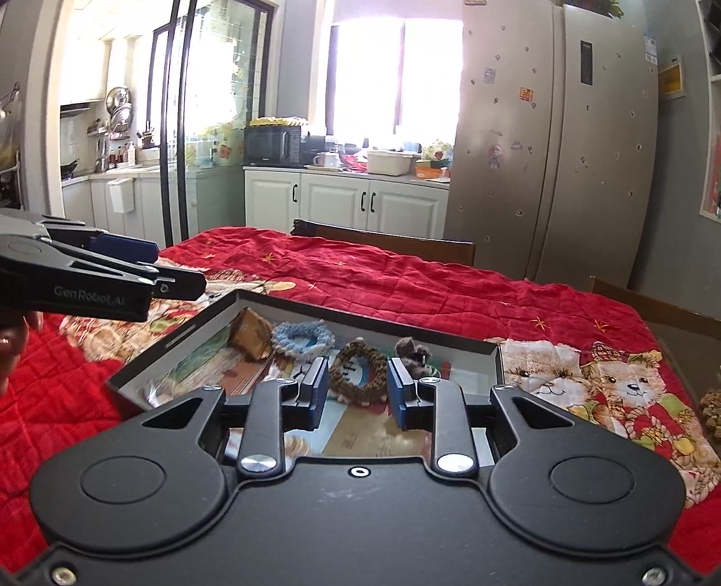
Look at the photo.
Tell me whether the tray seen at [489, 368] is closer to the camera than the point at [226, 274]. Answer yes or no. Yes.
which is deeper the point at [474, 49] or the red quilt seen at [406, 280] The point at [474, 49].
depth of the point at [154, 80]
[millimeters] 2695 millimeters.
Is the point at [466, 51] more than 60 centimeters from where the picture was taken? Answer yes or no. Yes.
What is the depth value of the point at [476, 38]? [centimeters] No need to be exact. 104 centimeters.
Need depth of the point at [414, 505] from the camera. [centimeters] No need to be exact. 5 centimeters.
